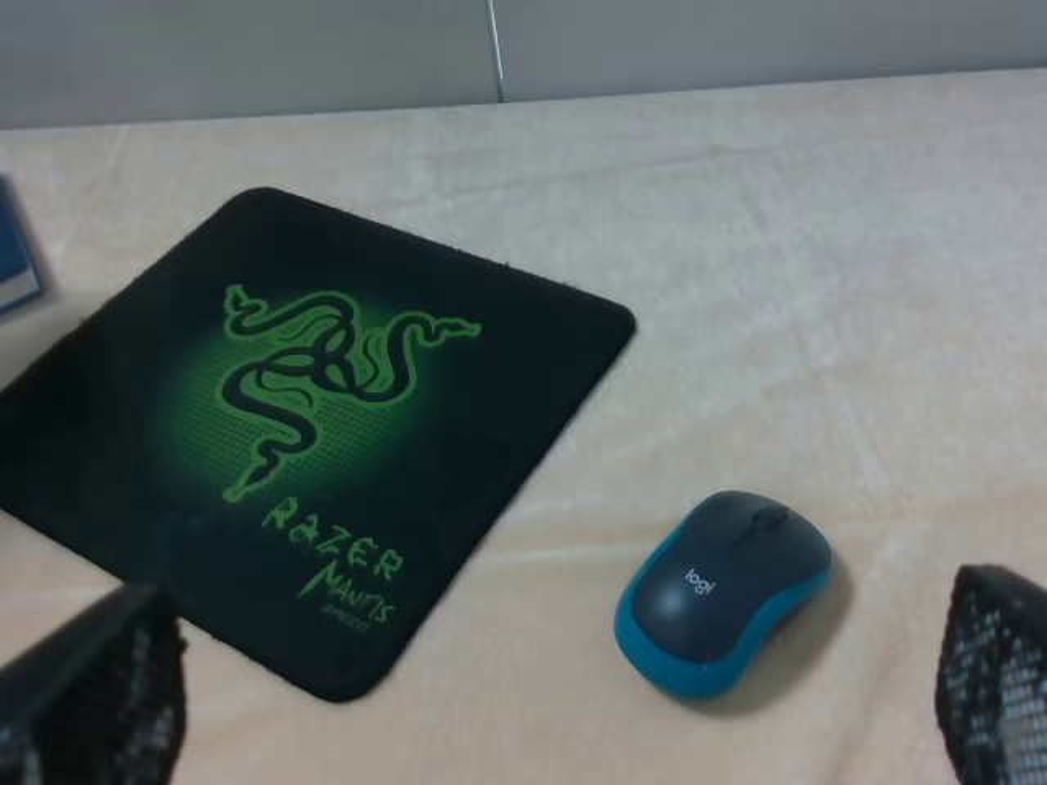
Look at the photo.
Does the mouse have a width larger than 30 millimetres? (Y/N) Y
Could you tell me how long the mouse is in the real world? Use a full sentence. In the real world, the longest dimension of the mouse is about 90 millimetres.
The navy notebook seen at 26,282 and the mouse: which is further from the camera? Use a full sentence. Of the navy notebook seen at 26,282 and the mouse, the one sitting further away is the navy notebook.
